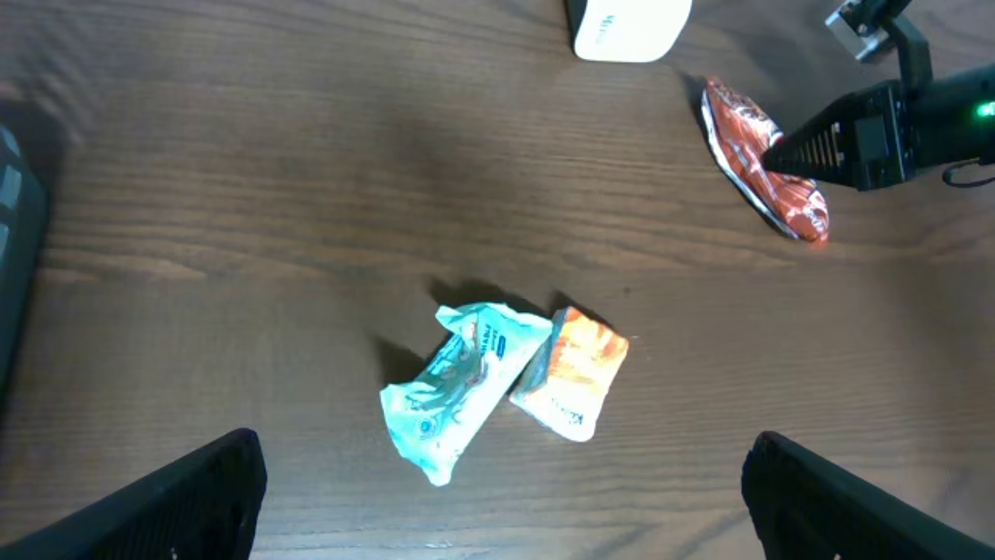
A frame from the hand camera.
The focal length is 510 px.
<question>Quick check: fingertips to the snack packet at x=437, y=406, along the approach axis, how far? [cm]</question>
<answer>around 16.3 centimetres</answer>
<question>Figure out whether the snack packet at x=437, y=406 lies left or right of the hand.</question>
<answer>left</answer>
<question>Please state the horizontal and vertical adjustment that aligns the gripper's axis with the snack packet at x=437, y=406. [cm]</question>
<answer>3.8 centimetres left, 12.5 centimetres down</answer>
